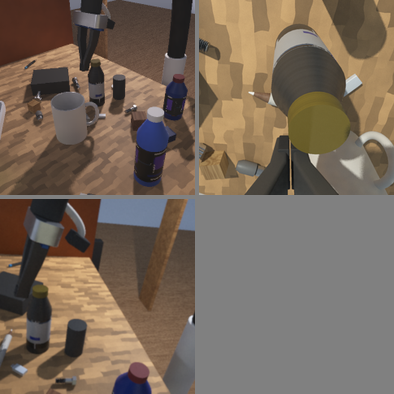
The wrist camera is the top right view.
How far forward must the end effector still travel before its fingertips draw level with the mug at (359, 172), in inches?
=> Counting only the direction the gripper points, the mug at (359, 172) is ahead of the jaw tips by 2.7 in.
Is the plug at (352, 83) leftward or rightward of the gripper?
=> For alignment with the plug at (352, 83), the direction of travel is right.
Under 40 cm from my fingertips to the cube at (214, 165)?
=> yes
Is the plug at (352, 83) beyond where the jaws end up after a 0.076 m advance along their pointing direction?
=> yes
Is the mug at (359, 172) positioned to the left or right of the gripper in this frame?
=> Aligning the TCP with the mug at (359, 172) requires a shift to the right.
